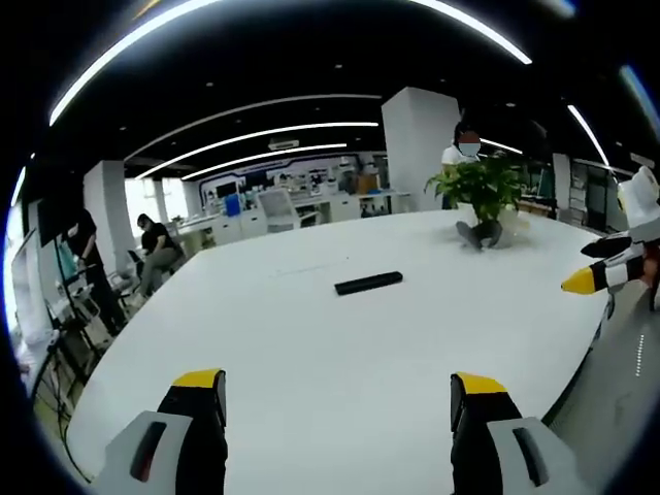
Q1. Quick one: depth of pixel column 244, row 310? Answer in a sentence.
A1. The depth of pixel column 244, row 310 is 0.425 meters.

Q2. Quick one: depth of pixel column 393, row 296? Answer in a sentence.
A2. The depth of pixel column 393, row 296 is 0.420 meters.

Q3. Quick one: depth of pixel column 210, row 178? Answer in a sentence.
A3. The depth of pixel column 210, row 178 is 4.847 meters.

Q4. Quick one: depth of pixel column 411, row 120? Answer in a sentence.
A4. The depth of pixel column 411, row 120 is 2.498 meters.

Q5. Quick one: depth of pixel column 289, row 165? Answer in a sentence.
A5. The depth of pixel column 289, row 165 is 5.125 meters.

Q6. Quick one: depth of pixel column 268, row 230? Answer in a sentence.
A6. The depth of pixel column 268, row 230 is 2.231 meters.

